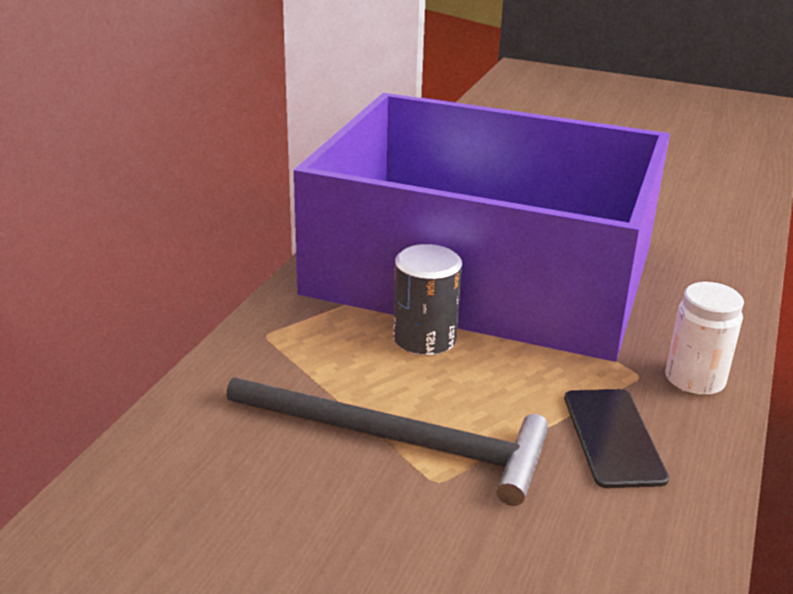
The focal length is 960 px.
(1) Tell me the distance from the viewpoint to point (312, 166). Answer in centimeters.
Solution: 114.1 cm from the camera.
(2) From where the camera stands, is the phone at (615, 439) or point (520, 195) closer?
Solution: The phone at (615, 439) is closer.
(3) Checking: how far is point (575, 271) from my camera right now, in centimeters?
Solution: It's about 105.6 cm away.
